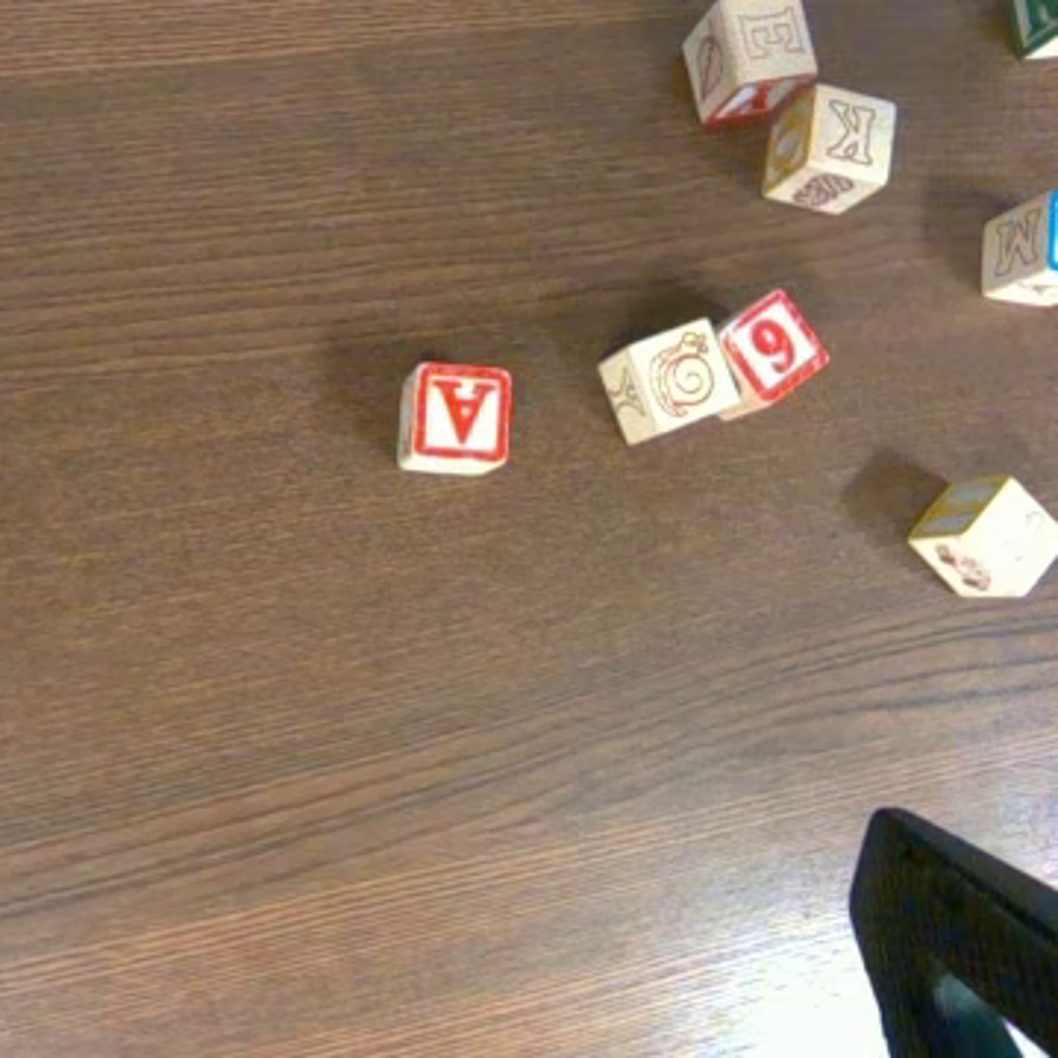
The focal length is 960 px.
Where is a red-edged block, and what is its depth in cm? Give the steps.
Pixel: (459, 398)
Edge pixels: (400, 415), (509, 424)
Apparent size = √((509 - 400)² + (424 - 415)²) = 109 px
Real size ≈ 3.4 cm
Distance = focal length · real size / apparent size = 960 · 3.4 / 109 = 29.9 cm
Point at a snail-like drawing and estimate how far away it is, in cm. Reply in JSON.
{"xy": [680, 371], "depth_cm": 30.7}
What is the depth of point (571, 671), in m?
0.33
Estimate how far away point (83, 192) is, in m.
0.31
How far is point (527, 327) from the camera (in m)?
0.33
